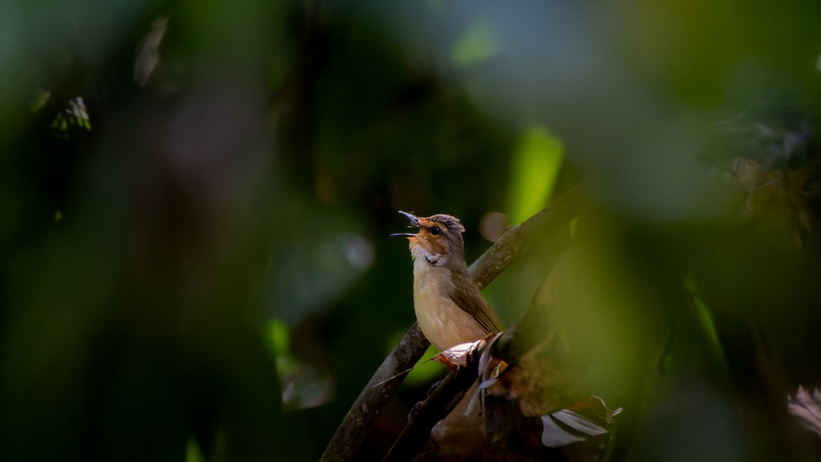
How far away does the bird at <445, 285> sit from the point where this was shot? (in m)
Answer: I'd estimate 0.870 metres.
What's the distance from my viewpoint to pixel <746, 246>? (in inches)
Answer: 26.0 inches or so.
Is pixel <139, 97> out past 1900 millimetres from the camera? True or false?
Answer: false
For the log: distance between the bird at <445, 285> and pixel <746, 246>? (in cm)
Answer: About 27.3 centimetres apart.
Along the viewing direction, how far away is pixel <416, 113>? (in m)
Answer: 0.879 metres or so.
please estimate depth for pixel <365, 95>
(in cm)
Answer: 89.0 centimetres or so.
